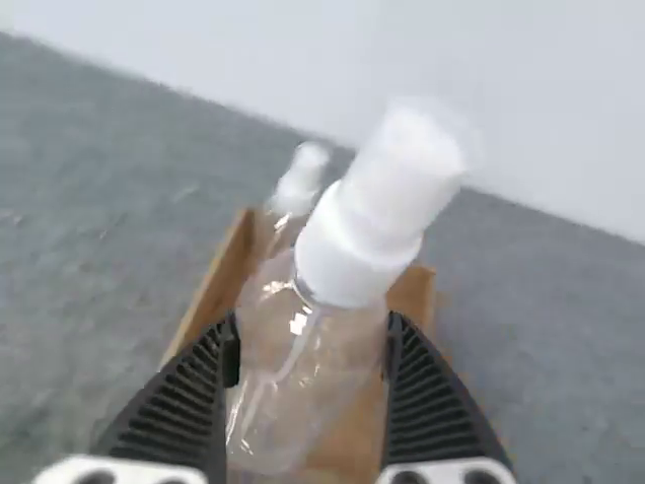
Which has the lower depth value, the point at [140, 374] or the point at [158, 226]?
the point at [140, 374]
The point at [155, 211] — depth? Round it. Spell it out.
forty-three centimetres
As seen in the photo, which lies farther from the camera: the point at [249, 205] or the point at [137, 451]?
the point at [249, 205]
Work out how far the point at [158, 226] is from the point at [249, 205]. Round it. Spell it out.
nine centimetres
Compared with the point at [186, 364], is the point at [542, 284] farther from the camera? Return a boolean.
true
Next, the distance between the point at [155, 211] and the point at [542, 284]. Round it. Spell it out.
forty centimetres
